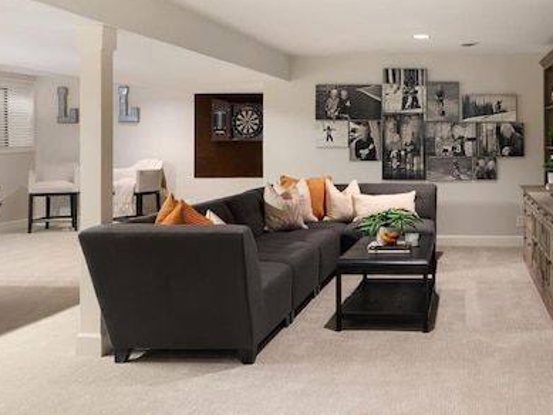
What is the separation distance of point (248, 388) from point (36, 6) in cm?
218

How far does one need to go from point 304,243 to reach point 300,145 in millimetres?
3456

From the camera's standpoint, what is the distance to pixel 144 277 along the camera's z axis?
4.47 meters

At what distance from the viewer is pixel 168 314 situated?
4.56 metres

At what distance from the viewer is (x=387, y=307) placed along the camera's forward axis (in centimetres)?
580

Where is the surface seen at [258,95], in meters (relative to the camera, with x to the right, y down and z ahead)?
(-0.27, -1.62, 12.12)

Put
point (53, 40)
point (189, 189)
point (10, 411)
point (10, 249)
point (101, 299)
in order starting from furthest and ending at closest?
point (189, 189) > point (10, 249) > point (53, 40) > point (101, 299) > point (10, 411)

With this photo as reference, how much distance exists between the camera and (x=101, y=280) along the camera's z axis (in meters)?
4.52

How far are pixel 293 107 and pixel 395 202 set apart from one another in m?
2.02

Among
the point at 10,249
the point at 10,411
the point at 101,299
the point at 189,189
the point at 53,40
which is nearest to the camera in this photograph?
the point at 10,411

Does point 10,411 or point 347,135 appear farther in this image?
point 347,135

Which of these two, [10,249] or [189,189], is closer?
[10,249]

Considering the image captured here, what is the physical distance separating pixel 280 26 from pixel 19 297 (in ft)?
10.1

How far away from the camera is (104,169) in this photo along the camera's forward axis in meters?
4.89

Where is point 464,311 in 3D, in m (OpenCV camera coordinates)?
(1.33, 0.74, 5.97)

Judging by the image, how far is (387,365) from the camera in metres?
4.59

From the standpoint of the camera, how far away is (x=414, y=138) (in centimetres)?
951

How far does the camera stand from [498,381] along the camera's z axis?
4271 mm

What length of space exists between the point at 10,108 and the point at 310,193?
4.88 m

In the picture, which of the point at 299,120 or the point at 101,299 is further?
the point at 299,120

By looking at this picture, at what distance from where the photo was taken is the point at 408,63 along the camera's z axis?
31.1 ft

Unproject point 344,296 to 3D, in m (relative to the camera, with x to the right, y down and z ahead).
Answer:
(0.53, 0.69, 6.55)

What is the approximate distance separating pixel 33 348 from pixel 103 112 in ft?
4.84
